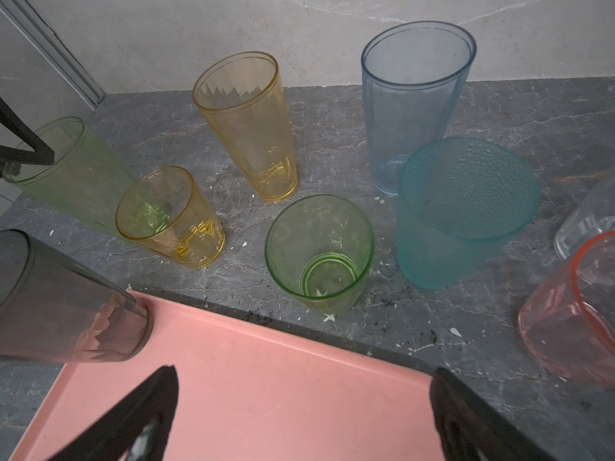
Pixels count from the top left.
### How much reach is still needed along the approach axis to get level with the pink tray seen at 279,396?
81 mm

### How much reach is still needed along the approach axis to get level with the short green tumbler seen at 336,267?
167 mm

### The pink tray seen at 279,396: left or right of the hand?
Left

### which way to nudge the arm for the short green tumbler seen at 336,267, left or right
Right

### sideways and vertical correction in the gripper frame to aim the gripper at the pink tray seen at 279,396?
Left: 19 mm / down: 139 mm

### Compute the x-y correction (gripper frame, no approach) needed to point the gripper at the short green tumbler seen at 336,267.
Right: 38 mm / down: 70 mm

